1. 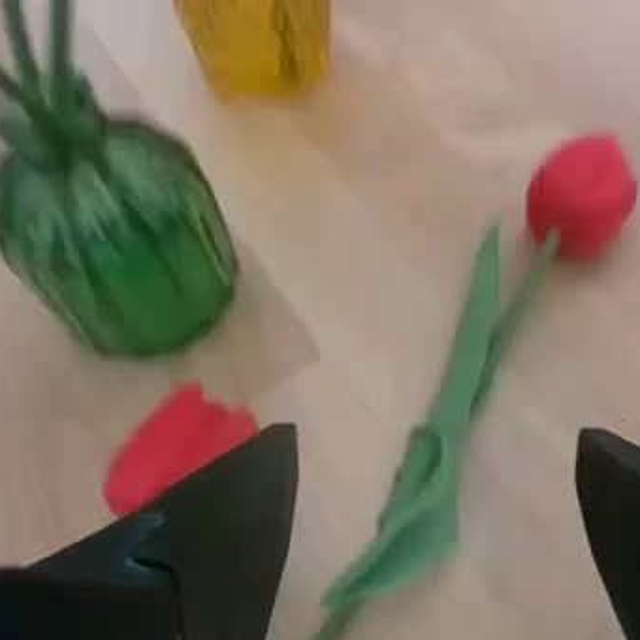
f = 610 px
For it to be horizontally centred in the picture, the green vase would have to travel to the right.
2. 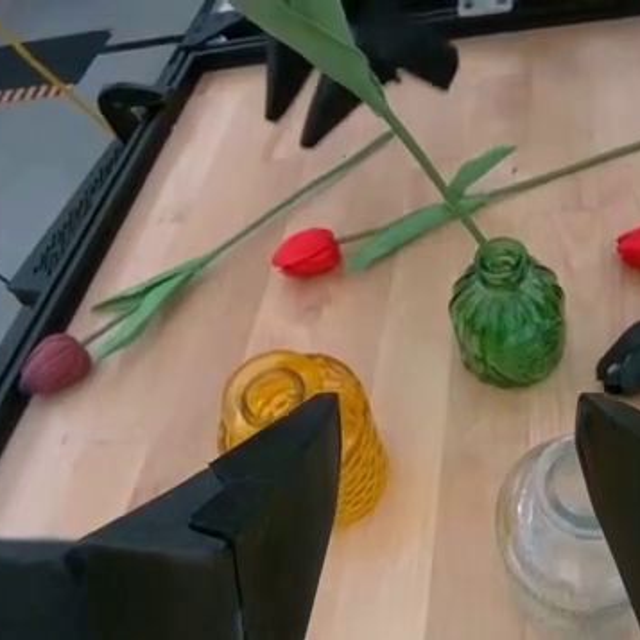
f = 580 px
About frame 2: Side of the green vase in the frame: right.
